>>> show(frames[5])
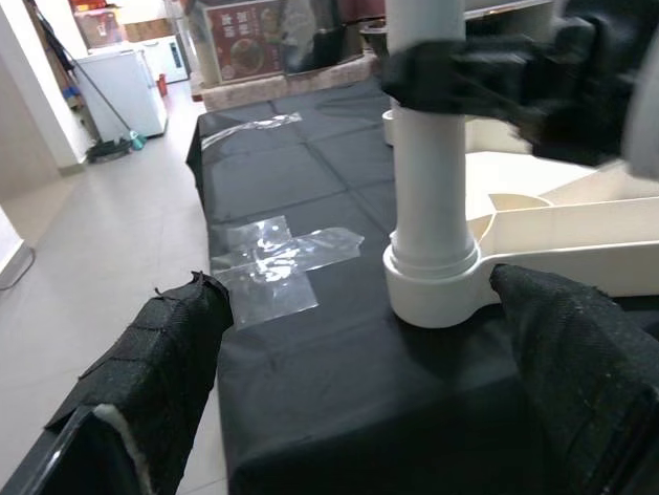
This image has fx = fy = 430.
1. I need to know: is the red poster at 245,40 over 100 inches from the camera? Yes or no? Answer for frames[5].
no
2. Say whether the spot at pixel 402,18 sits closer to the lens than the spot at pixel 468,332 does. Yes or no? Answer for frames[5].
yes
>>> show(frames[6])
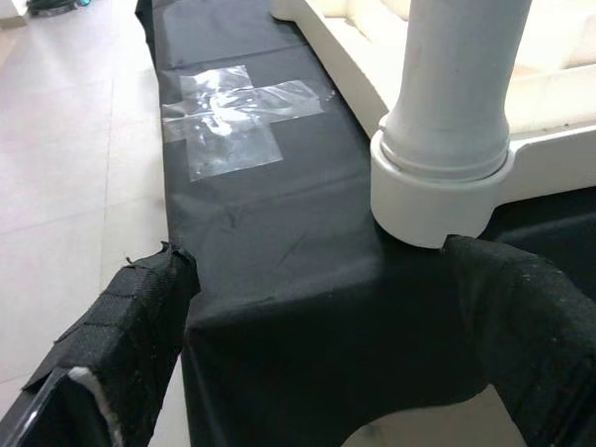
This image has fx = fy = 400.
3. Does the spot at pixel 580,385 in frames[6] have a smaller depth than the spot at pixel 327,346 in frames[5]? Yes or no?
yes
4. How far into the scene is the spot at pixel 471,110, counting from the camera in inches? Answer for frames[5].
7.3 inches
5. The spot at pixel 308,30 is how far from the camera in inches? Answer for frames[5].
47.9 inches
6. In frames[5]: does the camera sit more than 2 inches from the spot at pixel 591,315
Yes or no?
yes
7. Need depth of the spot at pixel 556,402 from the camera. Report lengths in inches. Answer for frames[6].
2.5 inches
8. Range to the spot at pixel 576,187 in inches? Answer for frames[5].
12.9 inches
